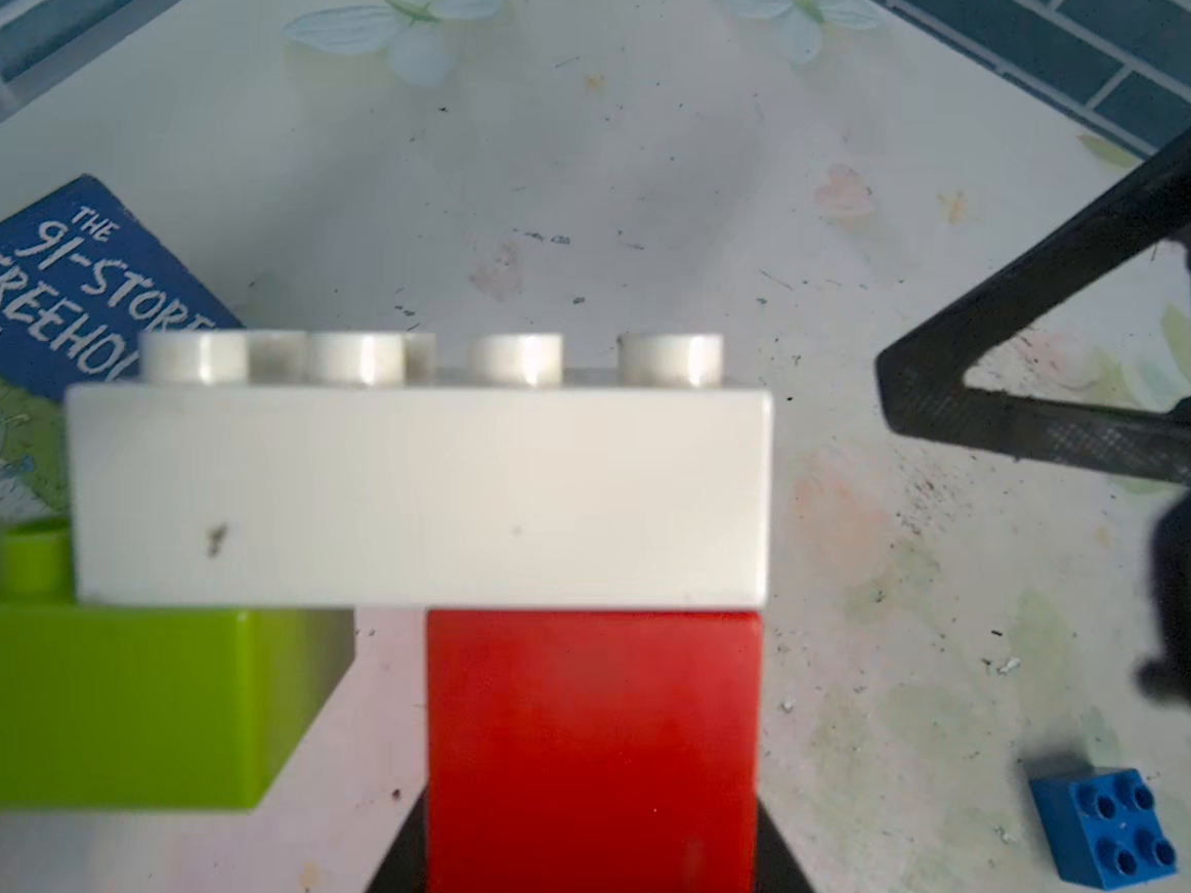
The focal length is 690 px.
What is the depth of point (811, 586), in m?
0.281
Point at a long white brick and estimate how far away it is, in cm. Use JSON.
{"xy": [424, 493], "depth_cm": 6.5}
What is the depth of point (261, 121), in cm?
32.7
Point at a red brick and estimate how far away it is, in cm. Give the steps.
Position in the image: (587, 736)
Opposite edges: (430, 782), (756, 783)
Size in the image = sqrt((756 - 430)^2 + (783 - 782)^2) = 326 px
True size ≈ 3.2 cm
Distance = focal length * true size / size in the image = 690 * 3.2 / 326 = 6.8 cm
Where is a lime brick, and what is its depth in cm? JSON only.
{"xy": [103, 705], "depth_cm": 6.4}
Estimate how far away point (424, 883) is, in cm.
7.1
